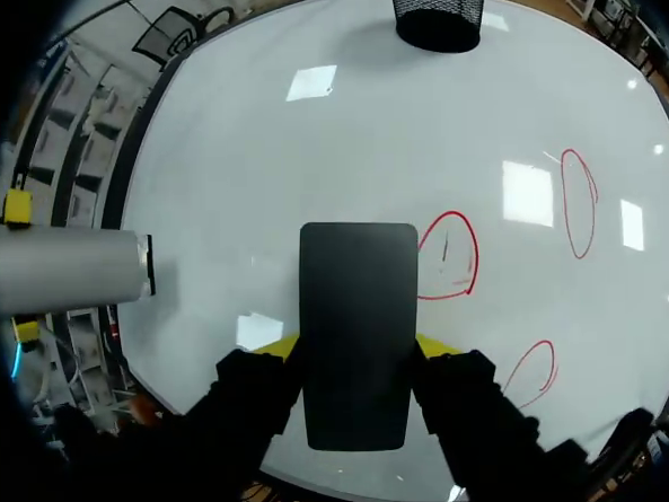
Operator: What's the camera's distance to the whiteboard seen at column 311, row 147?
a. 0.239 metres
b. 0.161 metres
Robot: b
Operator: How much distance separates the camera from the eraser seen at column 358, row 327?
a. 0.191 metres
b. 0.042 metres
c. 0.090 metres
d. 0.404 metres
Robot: c
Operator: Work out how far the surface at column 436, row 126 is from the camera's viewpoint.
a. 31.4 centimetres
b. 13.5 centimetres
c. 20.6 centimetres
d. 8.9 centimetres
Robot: b
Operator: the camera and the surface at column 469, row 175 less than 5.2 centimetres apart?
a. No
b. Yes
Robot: a
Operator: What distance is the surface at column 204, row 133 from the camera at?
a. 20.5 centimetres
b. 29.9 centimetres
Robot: a
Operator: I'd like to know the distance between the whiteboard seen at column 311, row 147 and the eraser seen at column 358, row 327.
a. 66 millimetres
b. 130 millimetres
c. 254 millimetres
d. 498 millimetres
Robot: b
